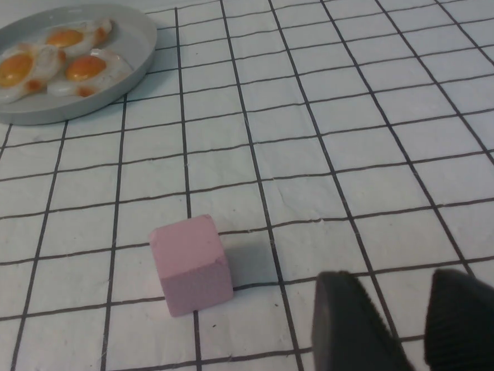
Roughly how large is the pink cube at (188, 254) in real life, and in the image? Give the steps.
Actual size ~ 4.7 cm
Endpoints: (179, 221), (204, 308)
Size in pixels = sqrt((204 - 179)**2 + (308 - 221)**2) = 91 px
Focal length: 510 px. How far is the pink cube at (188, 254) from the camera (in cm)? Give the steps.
Distance from the camera = focal length * actual size / size in pixels = 510 * 4.7 / 91 = 26.3 cm
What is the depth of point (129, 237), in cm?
31.6
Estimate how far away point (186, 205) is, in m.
0.33
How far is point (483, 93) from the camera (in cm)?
36.4
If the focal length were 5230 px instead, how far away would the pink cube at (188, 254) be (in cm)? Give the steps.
Distance from the camera = focal length * actual size / size in pixels = 5230 * 4.7 / 91 = 270.1 cm
